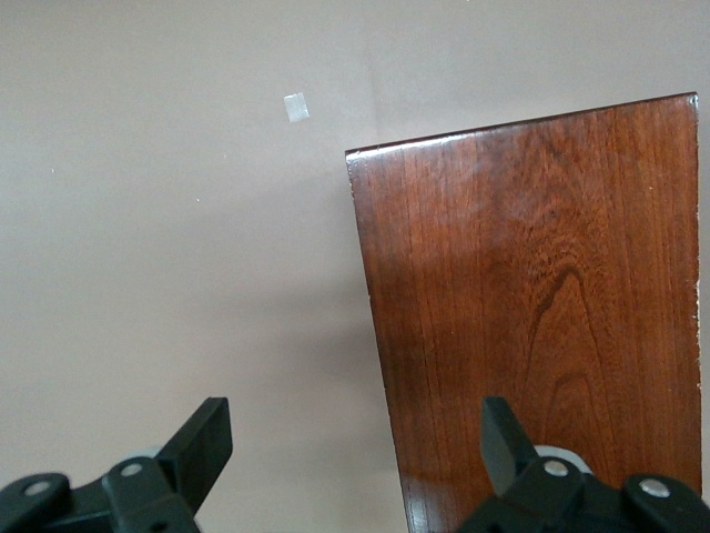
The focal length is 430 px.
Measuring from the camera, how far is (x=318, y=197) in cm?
52.7

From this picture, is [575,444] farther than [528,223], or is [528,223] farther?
[575,444]

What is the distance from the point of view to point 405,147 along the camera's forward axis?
315 millimetres

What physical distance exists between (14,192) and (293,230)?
35.0 cm

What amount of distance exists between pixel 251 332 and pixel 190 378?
0.11 meters

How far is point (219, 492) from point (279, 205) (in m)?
0.41

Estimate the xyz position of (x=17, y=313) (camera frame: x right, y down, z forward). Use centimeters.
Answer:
(-44.9, 5.6, 56.0)

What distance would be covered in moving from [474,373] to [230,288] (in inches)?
13.14

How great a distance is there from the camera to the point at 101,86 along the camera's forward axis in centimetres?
50.6

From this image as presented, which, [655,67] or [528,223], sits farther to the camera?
[655,67]

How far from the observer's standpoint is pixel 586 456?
363 mm

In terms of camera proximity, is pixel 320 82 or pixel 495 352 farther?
pixel 320 82

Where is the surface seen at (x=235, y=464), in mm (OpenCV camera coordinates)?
(-171, 269, 596)

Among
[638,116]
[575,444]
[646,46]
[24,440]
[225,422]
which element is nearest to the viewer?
[225,422]

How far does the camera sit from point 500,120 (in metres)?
0.51

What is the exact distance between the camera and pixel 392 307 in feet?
1.10

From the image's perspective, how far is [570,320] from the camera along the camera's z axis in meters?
0.34

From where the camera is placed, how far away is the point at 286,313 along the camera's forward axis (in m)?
0.56

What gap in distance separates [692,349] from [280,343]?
1.418 feet

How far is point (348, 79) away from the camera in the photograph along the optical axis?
501 mm

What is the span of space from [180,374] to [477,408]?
403mm

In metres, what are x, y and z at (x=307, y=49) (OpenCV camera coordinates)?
(-0.059, -0.257, 0.495)

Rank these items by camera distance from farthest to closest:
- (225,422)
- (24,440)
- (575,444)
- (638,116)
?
1. (24,440)
2. (575,444)
3. (638,116)
4. (225,422)
